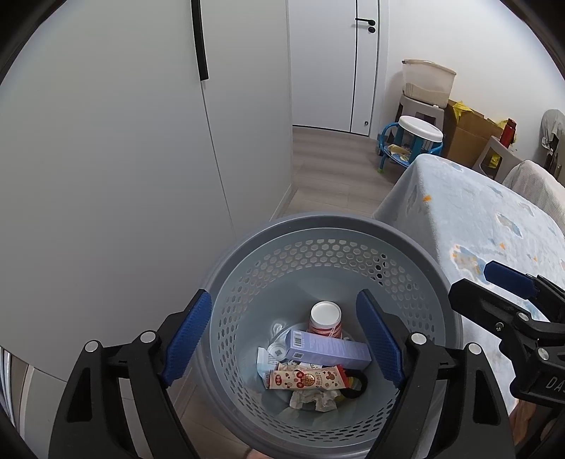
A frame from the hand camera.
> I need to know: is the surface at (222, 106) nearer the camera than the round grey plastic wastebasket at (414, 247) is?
No.
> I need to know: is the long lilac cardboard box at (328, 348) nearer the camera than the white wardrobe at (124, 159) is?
No.
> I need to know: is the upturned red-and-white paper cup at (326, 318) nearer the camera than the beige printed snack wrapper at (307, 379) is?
No.
